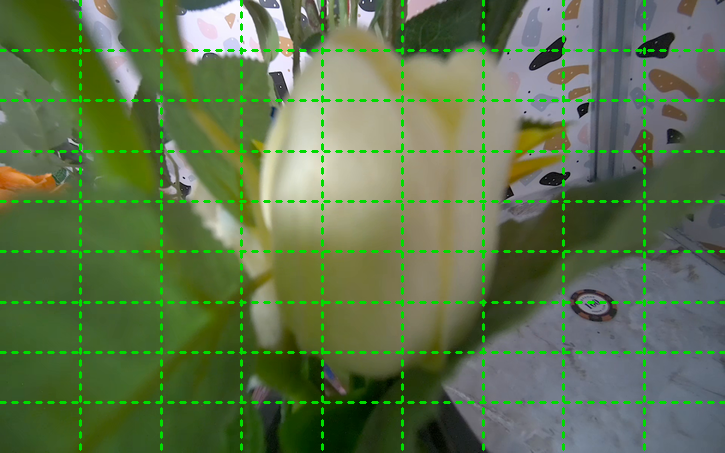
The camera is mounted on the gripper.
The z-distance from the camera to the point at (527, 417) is 0.243 m.
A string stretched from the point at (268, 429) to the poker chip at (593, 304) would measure 0.373 m.
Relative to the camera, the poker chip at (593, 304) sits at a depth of 0.289 m.
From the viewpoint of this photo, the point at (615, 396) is 0.227 m away.
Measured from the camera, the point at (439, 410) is 0.066 m away.
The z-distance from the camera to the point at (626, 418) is 0.216 m.
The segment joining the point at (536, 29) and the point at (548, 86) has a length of 0.081 m.
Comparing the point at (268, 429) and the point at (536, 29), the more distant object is the point at (536, 29).
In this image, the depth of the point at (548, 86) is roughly 0.399 m.
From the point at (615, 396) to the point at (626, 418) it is 0.015 m.
